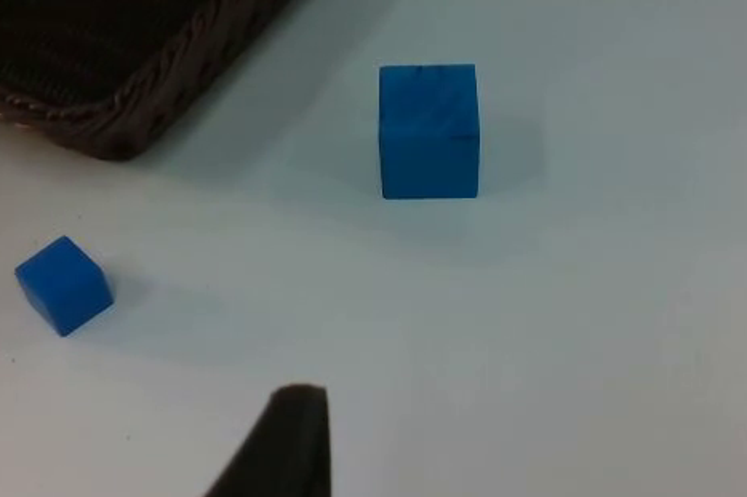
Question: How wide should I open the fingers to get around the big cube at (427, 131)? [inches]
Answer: 1.9in.

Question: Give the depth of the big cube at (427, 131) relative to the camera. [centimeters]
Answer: 46.8cm.

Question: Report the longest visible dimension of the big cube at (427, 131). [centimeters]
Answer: 6.8cm.

